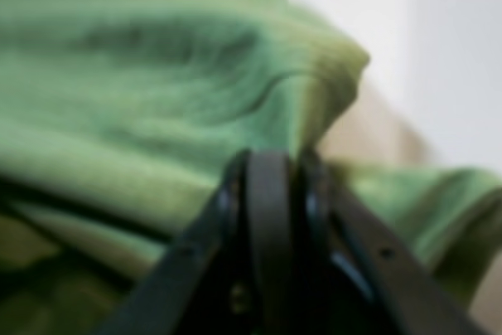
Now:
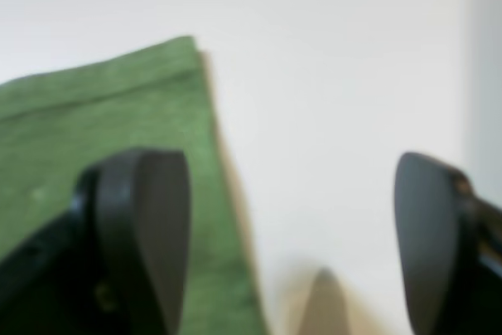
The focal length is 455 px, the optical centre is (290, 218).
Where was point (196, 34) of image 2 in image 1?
out of view
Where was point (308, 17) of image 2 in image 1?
out of view
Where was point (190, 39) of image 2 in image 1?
out of view
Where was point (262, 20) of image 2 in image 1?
out of view
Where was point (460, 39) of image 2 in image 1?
out of view
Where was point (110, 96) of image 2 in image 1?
out of view
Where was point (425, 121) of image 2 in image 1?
out of view
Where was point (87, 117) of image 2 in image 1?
out of view
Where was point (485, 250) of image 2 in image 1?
on the gripper
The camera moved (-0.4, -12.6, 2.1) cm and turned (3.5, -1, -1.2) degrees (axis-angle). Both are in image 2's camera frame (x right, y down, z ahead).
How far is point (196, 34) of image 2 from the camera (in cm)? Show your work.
In image 1: out of view, so can't triangulate
Depth: about 17.4 cm
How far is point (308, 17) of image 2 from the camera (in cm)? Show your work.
In image 1: out of view, so can't triangulate
Depth: about 17.4 cm
